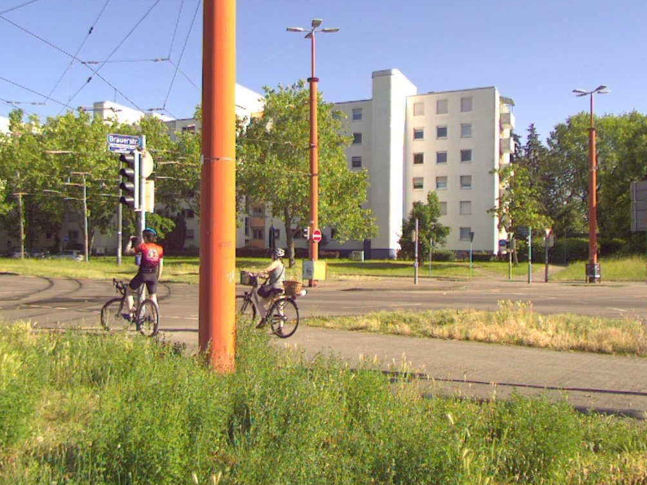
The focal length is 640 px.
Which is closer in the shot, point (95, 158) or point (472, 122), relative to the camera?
point (95, 158)

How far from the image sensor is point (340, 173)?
5763cm

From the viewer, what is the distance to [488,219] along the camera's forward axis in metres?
71.9

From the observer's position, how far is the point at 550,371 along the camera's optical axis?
8.46m

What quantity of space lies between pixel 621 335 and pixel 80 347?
865cm

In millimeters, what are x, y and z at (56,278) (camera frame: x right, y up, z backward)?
(-13738, -1796, -31410)

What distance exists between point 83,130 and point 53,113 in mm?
9589

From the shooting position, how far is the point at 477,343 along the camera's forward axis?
10.8 m

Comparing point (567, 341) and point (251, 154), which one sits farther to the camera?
point (251, 154)

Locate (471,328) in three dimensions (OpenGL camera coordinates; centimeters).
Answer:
(267, -151, -1206)

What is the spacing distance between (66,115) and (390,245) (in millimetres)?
36587

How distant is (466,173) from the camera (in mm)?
72867

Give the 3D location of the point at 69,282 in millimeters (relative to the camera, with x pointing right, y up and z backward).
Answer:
(-12028, -1829, -28973)

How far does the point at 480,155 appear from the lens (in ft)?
237

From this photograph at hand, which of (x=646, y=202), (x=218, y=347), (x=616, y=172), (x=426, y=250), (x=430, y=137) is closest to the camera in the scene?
(x=218, y=347)

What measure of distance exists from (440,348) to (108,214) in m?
67.8

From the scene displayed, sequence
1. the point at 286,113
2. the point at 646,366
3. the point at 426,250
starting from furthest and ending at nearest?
the point at 426,250 → the point at 286,113 → the point at 646,366

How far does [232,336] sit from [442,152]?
6810 cm

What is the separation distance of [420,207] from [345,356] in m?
52.9

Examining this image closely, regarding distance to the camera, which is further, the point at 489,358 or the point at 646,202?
the point at 646,202

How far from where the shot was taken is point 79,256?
5326cm

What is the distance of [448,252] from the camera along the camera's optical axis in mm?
68333

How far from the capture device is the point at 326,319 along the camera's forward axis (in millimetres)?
13683
